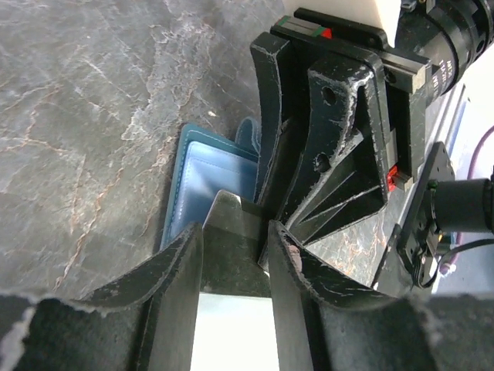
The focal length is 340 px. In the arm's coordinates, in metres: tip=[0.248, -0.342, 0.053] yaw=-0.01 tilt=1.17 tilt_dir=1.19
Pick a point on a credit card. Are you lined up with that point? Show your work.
Credit card: at (237, 239)
Where the gripper would land, going straight down: (180, 230)
Gap right in the image: about 0.021 m
Gap up in the image: about -0.006 m
Image right, in the arm's axes = (cos(yaw), sin(yaw)) = (cos(-0.01), sin(-0.01)) = (1.000, -0.010)
Image up, in the arm's axes = (-sin(yaw), cos(yaw)) = (0.010, 1.000)
Move = gap right * image right + gap up * image up = 0.021 * (1.000, -0.010) + (-0.006) * (0.010, 1.000) = (0.021, -0.006) m
Goal = tip + move = (0.248, -0.342) + (0.021, -0.006) = (0.269, -0.348) m
Distance to move = sqrt(0.021^2 + (-0.006)^2) = 0.022 m
Lined up (within 0.02 m)? 0.022 >= 0.02, so no
